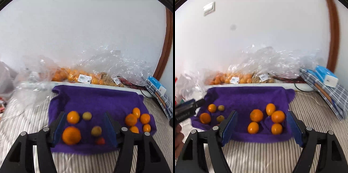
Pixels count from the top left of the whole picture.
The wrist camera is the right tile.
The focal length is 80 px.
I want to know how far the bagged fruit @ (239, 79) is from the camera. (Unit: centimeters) 41.0 cm.
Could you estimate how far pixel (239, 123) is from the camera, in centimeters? Its depth is about 23.8 cm.
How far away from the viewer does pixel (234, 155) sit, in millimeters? I'd say 154 mm.
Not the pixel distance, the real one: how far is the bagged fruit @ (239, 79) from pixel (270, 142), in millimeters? Straight line: 326 mm.
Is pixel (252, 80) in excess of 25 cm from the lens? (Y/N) Y.
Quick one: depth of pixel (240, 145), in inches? About 7.1 in from the camera.
